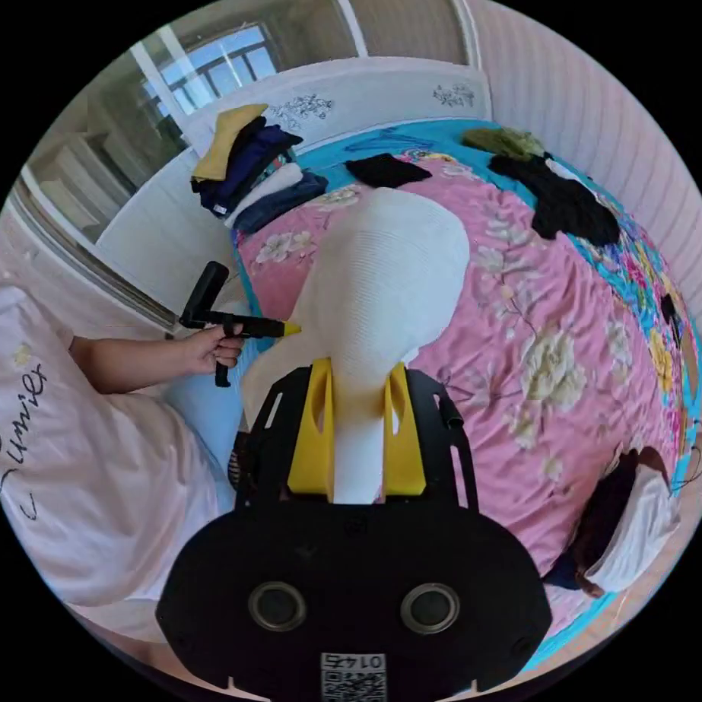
- From the spot at pixel (x=504, y=366), how far is the spot at pixel (x=277, y=186)?
A. 0.872 metres
B. 0.449 metres
C. 1.697 metres
- A
- Tell me the distance from the viewpoint to the spot at pixel (x=486, y=467).
A. 0.186 metres
B. 0.309 metres
- B
- Could you estimate how far the spot at pixel (x=277, y=186) is from the camera?
A. 1.293 metres
B. 0.606 metres
C. 5.873 metres
D. 2.755 metres
- B
